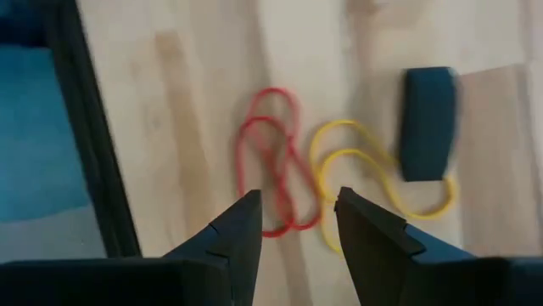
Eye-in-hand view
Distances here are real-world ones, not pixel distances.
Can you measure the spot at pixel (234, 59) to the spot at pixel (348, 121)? Just about 6.7 cm.
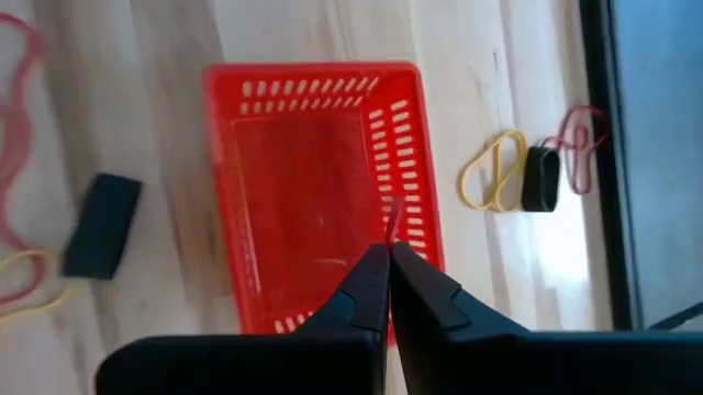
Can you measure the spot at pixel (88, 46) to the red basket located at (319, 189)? Just about 14.6 cm.
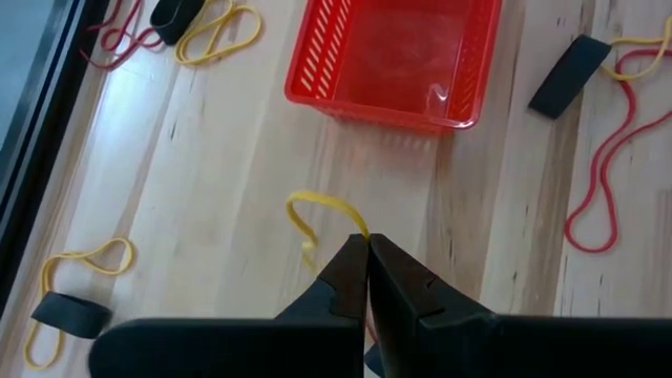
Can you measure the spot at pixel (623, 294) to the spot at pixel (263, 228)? Just about 23.6 cm.
